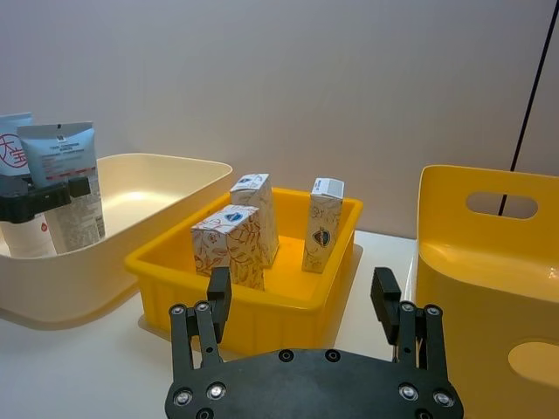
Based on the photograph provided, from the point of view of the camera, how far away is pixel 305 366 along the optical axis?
0.115 metres

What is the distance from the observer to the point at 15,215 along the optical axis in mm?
304

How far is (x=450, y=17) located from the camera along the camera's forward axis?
0.399 meters

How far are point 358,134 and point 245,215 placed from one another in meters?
0.250

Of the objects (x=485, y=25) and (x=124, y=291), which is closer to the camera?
(x=124, y=291)

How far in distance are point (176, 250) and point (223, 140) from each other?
0.261m

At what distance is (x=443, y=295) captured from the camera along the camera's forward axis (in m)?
0.209

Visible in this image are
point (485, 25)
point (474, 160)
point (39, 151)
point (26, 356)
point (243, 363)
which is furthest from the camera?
point (474, 160)

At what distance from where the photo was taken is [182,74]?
1.804 ft

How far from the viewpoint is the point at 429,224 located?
1.533 ft

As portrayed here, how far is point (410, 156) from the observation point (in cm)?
47.0

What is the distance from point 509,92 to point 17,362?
572mm

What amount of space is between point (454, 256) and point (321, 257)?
0.197m

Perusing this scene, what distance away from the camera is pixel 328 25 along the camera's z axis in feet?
1.471

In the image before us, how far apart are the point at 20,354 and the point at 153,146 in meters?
0.413

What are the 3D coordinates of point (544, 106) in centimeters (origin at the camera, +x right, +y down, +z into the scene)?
(30.9, -12.0, 39.8)

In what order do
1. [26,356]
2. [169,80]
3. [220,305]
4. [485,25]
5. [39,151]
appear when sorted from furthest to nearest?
[169,80] → [485,25] → [39,151] → [26,356] → [220,305]

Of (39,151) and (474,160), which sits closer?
(39,151)

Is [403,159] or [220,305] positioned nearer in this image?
[220,305]

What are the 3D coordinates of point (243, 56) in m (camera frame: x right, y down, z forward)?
(-0.056, -0.226, 0.503)

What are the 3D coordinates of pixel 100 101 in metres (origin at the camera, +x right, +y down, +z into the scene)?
(-0.335, -0.201, 0.633)

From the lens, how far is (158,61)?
0.557 metres

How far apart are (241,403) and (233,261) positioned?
7.71 inches
